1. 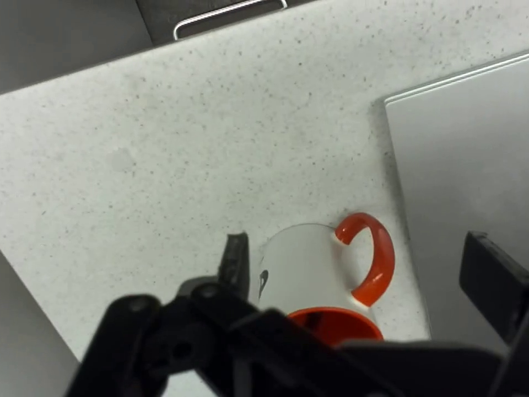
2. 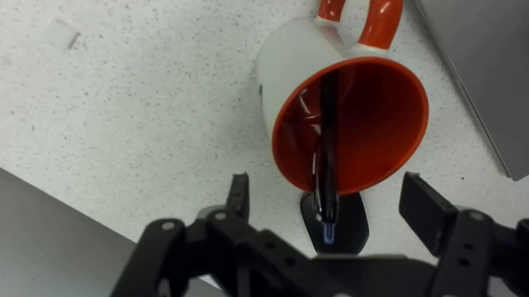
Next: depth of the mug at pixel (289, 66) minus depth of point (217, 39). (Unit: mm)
-55
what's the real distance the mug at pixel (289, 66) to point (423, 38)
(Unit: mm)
135
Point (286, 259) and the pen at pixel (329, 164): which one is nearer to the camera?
point (286, 259)
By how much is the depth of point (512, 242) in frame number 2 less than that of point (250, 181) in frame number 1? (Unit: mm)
200
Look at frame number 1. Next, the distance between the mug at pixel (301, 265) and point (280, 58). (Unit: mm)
140
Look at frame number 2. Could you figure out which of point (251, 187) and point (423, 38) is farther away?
point (251, 187)
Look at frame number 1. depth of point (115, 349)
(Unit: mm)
93
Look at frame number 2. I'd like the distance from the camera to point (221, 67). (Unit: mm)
226
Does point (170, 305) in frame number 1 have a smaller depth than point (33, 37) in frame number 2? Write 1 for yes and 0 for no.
1
